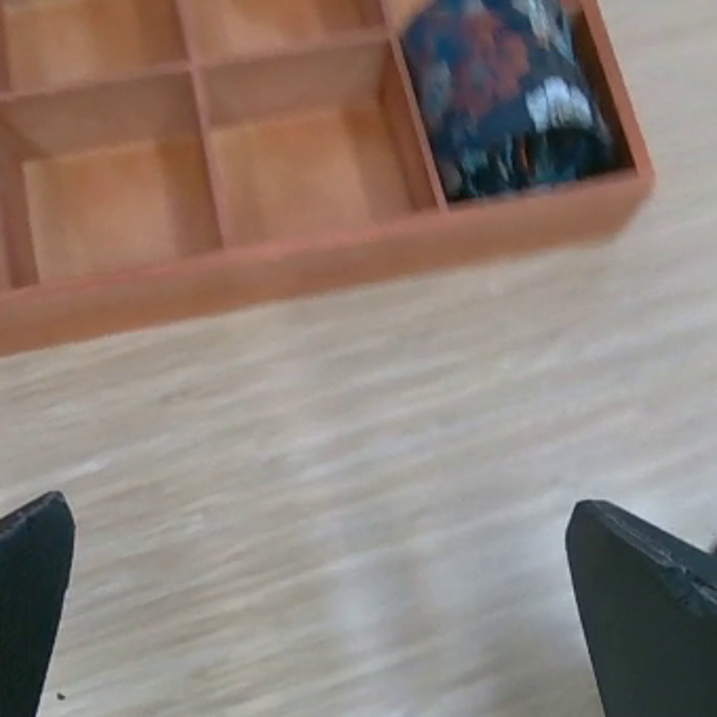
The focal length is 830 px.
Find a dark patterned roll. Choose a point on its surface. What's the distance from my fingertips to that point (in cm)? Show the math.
Where the fingertips would meet: pixel (326, 524), depth ≈ 14.9 cm
Dark patterned roll: pixel (515, 123), depth ≈ 29.6 cm
Ahead = object depth - fingertip depth = 29.6 - 14.9 = 14.7 cm
Right of the fingertips ≈ 6.4 cm
Down from the fingertips ≈ -12.5 cm
Distance = sqrt(ahead^2 + right^2 + down^2) = sqrt(14.7^2 + 6.4^2 + (-12.5)^2) = 20.3 cm
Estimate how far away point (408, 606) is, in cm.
33.2
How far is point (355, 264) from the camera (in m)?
0.339
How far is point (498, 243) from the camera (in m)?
0.350
